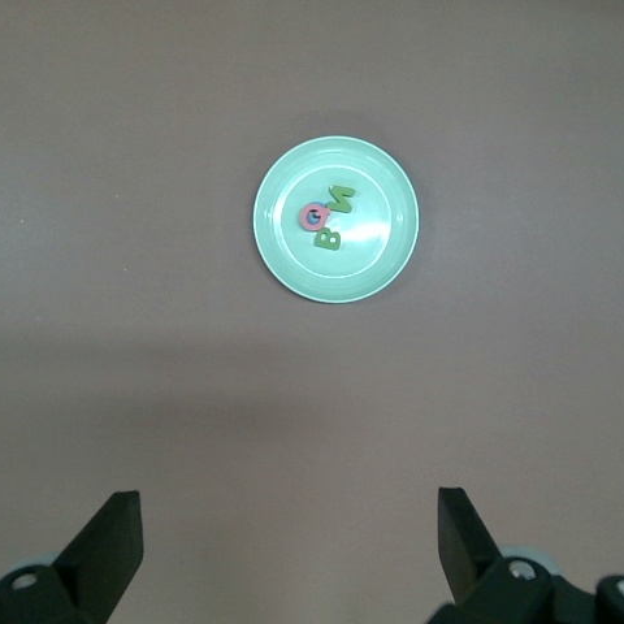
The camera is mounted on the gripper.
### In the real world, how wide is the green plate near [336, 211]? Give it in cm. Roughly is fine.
~20 cm

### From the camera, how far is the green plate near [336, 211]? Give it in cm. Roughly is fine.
~62 cm

